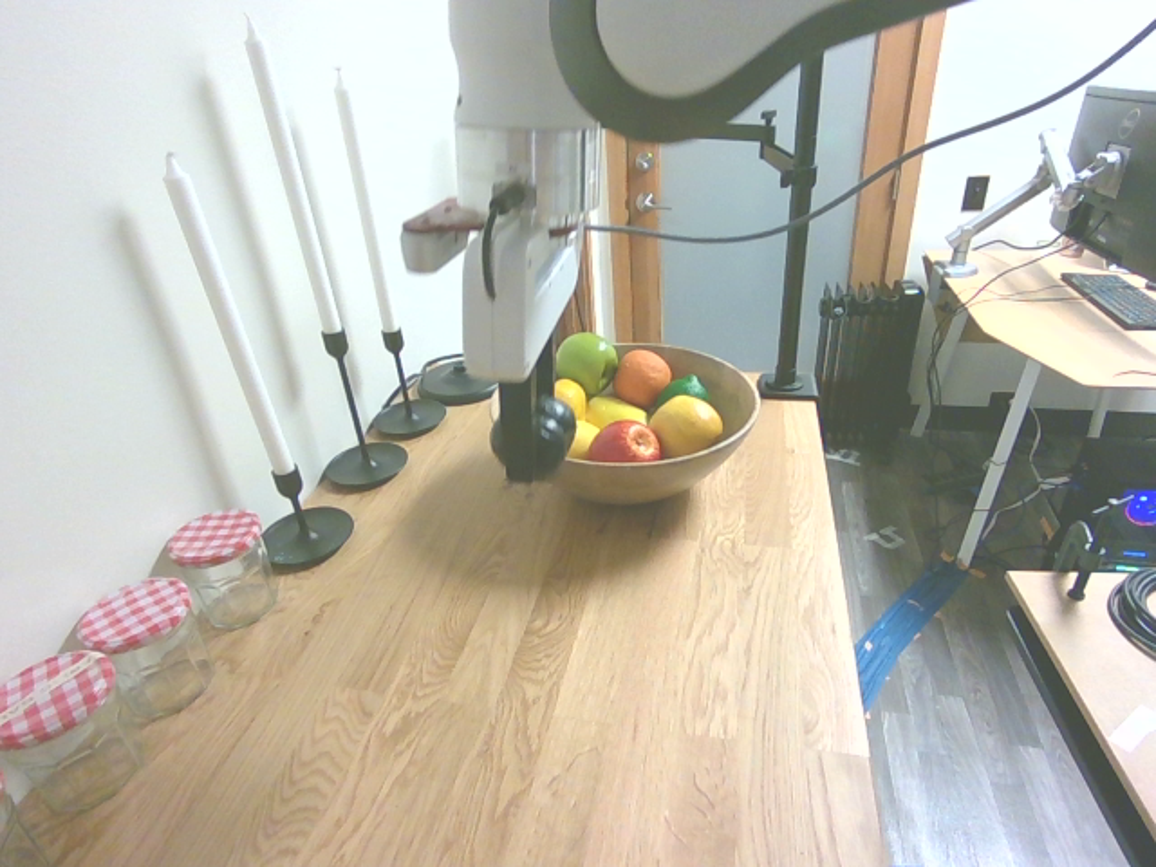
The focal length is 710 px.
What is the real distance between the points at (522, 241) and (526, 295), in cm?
2.8
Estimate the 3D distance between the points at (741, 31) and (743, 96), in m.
0.026
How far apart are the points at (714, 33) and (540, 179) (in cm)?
14.3
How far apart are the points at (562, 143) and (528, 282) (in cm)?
8.5
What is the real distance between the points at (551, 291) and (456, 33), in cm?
15.1
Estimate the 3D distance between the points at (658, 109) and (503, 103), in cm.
12.1
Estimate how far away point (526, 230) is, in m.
0.385
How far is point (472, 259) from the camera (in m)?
0.374
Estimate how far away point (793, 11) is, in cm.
28.0
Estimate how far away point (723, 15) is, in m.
0.277
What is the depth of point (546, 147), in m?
0.393
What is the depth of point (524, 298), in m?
0.377
